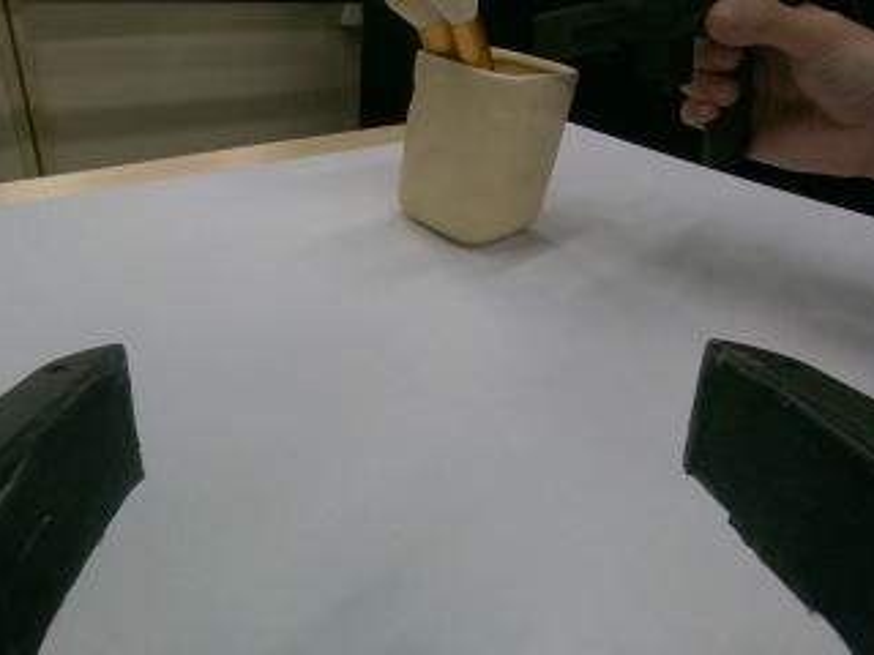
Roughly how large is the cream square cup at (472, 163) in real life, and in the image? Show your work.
Real span ≈ 13.5 cm
Edge pixels: (453, 242), (501, 51)
Span in pixels = √((501 - 453)² + (242 - 51)²) = 197 px
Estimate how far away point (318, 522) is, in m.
0.201
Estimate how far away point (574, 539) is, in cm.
20.5
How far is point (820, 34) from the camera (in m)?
0.290
